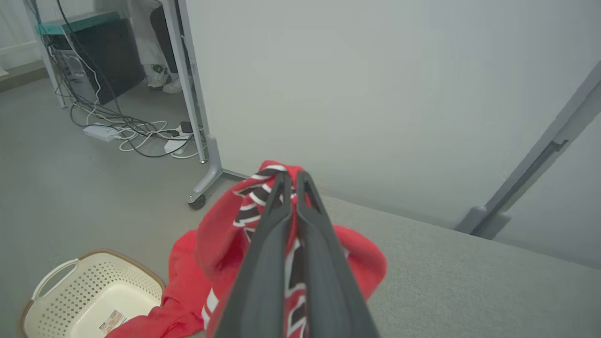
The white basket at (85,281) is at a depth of 62.3 cm.
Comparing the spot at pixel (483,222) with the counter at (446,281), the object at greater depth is the spot at pixel (483,222).
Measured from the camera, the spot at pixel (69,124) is 140.0 cm away.
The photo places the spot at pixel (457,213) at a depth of 74.5 cm.
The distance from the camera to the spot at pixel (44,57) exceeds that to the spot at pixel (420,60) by 73.7 cm.
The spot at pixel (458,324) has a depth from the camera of 31.6 cm.
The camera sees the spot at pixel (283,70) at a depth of 67.3 cm.
